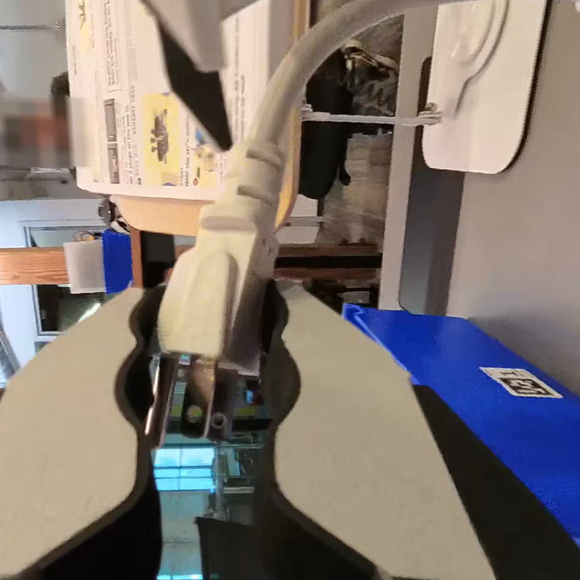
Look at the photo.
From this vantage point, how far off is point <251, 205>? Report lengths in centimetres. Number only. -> 12.0
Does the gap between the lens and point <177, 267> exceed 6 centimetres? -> yes
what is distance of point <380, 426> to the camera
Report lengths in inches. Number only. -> 3.3
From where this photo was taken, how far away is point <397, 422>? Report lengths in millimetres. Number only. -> 87
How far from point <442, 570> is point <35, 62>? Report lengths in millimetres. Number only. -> 5021
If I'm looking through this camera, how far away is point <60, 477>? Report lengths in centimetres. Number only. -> 6.8
